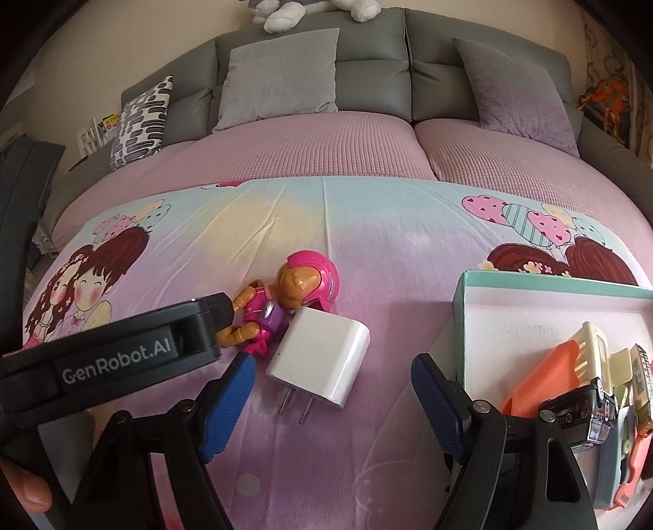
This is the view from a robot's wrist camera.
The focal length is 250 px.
Check whether the distance from the camera to point (257, 296) is below 0.2 m.
=> yes
Work out how far point (215, 93) is from the camera's viewpoint. Use m. Round it.
=> 0.73 m
Has point (205, 347) got more than 0.03 m of space between it and the camera?
=> yes
Let me know the depth of point (300, 186). Use m. Round it.
=> 0.28 m
distance from camera to point (326, 341) (m)? Round it.
=> 0.12 m
